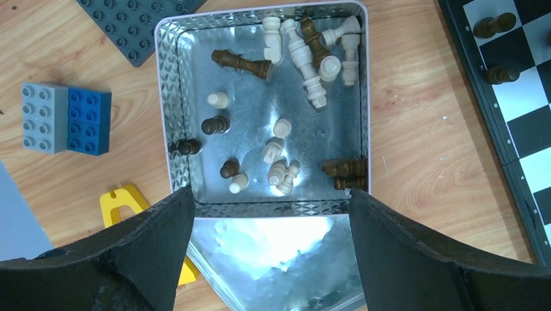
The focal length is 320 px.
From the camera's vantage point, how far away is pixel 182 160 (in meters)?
0.303

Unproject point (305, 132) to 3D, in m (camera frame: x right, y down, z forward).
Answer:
(0.029, -0.022, 0.305)

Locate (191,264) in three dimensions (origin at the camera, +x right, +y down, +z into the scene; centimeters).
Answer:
(-9.4, 12.1, 35.0)

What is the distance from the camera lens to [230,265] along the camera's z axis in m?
0.353

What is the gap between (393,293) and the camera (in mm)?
95

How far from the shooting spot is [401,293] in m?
0.090

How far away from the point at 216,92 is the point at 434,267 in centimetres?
24.9

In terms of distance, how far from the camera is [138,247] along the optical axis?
8.6cm

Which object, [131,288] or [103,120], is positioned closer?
[131,288]

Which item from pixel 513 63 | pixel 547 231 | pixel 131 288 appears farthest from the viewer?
pixel 547 231

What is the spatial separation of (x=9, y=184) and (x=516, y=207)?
534mm

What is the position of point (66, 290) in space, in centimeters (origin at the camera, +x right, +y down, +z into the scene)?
(-3.8, 2.4, 5.6)

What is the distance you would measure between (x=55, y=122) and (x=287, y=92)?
0.724 ft

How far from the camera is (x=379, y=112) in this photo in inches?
11.93

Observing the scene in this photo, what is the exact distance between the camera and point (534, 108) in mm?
270

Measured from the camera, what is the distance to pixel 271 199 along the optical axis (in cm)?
31.8

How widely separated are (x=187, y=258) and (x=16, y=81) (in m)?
0.261

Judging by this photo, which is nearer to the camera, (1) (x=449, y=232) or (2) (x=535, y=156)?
(2) (x=535, y=156)

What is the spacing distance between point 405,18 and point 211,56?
7.14 inches

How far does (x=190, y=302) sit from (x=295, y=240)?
152mm

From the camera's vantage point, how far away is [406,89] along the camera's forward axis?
296 mm

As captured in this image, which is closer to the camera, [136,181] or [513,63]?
[513,63]

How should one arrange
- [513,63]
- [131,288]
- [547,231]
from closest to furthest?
[131,288] → [513,63] → [547,231]
